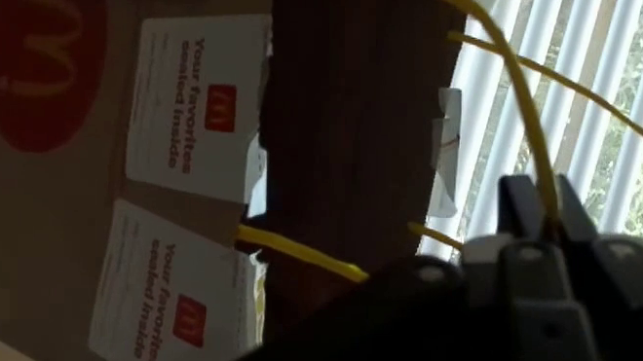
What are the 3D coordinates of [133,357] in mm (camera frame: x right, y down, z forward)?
(-65, 62, 270)

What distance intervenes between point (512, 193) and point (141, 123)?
160 millimetres

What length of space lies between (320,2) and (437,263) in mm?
253

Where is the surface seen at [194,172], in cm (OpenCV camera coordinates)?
(-4.3, -0.3, 25.1)

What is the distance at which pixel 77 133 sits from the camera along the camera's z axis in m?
0.298

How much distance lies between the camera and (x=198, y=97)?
25.0cm

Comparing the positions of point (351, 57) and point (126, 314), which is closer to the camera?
point (126, 314)

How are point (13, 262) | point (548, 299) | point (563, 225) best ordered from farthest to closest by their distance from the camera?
point (13, 262), point (563, 225), point (548, 299)

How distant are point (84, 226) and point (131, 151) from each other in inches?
1.55

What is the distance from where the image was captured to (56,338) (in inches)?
11.84

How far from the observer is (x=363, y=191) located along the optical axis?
1.118ft

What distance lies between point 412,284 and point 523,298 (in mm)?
18

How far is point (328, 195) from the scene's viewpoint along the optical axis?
0.355 metres

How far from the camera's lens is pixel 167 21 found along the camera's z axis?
0.261 meters

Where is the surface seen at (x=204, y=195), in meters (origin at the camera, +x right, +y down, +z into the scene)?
(-0.039, 0.005, 0.250)

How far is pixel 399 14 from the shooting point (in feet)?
1.070

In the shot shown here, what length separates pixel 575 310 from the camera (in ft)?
0.322

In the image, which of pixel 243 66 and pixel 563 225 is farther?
pixel 243 66

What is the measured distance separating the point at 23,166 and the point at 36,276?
47mm

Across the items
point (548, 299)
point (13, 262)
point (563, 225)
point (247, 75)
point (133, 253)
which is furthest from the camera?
point (13, 262)

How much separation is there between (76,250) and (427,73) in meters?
0.162

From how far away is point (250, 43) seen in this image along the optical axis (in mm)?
234

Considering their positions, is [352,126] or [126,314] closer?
[126,314]
